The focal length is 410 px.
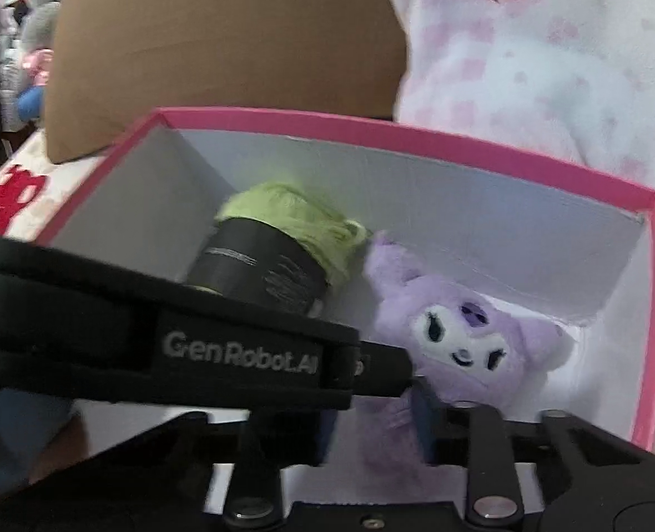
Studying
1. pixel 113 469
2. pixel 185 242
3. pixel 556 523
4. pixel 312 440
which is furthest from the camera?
pixel 185 242

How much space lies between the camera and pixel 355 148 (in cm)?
18.8

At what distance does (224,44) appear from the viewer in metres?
0.321

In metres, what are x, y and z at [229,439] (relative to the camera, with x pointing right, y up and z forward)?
(-0.023, -0.039, 0.086)

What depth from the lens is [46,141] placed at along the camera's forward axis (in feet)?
1.653

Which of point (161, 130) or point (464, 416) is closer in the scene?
point (464, 416)

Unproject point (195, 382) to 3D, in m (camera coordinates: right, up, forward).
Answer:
(-0.021, -0.018, 0.062)

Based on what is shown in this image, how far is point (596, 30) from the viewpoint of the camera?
0.472 ft

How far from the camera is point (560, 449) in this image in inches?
2.63

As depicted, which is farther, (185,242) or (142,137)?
(185,242)

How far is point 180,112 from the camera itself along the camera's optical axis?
0.772 feet

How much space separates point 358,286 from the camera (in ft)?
0.797

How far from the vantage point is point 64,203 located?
21.0 cm

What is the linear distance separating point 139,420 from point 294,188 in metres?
0.172

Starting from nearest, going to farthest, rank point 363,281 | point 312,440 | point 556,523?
point 556,523, point 312,440, point 363,281

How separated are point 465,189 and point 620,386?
0.104 meters

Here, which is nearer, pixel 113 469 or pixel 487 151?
pixel 113 469

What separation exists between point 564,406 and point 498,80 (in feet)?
0.548

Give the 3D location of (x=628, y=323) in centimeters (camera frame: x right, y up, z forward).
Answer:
(10.7, -1.9, 11.8)

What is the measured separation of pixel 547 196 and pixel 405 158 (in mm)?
63

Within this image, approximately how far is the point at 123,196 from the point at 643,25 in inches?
12.12

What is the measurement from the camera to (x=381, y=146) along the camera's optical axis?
17.9 cm

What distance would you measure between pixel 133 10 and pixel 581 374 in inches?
20.07
